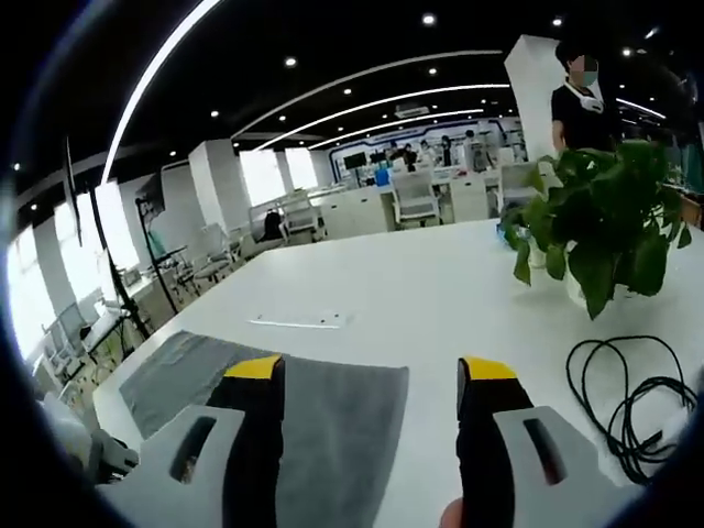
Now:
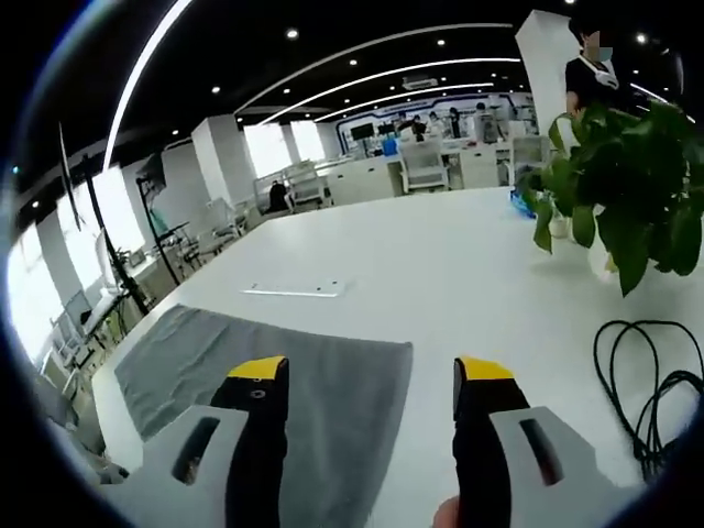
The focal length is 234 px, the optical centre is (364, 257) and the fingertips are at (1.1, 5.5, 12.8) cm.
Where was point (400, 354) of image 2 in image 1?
[398, 377]
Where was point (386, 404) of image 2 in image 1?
[386, 421]
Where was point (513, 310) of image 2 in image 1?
[495, 337]
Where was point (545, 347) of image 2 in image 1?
[523, 367]
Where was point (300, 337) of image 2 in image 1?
[307, 363]
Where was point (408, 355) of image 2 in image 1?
[405, 378]
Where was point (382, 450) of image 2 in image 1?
[384, 462]
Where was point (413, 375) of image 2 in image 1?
[409, 396]
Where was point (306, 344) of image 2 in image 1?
[313, 368]
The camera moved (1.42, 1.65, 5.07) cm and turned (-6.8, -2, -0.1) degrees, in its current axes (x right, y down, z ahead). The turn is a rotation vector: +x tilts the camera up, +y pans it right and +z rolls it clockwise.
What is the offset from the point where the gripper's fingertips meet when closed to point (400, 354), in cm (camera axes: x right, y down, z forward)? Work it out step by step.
Match in image 1: (398, 377)
Lens distortion: too large to triangulate
Depth ≈ 26.8 cm
Right of the camera ≈ 4.5 cm
Down from the camera ≈ 12.0 cm
Offset = (right, down, depth) - fingertips = (4.5, 12.0, 26.8) - (1.1, 5.5, 12.8) = (3.4, 6.5, 14.0) cm
Between the fingers? no
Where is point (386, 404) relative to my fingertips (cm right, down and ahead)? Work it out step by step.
Match in image 1: (386, 421)
Lens distortion: too large to triangulate
Depth ≈ 21.1 cm
Right of the camera ≈ 2.4 cm
Down from the camera ≈ 15.6 cm
Offset = (right, down, depth) - fingertips = (2.4, 15.6, 21.1) - (1.1, 5.5, 12.8) = (1.3, 10.1, 8.3) cm
Between the fingers? no
